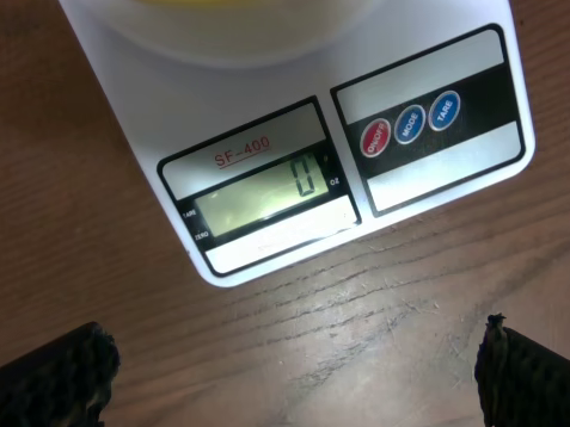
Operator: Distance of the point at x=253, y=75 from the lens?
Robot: 14.4 cm
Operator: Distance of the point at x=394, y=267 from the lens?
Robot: 18.4 cm
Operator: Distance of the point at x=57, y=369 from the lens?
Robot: 7.9 cm
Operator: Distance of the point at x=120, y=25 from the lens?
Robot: 13.4 cm
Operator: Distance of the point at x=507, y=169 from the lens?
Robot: 15.8 cm
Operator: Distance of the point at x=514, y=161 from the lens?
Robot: 15.7 cm
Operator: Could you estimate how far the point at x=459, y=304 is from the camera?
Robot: 18.7 cm
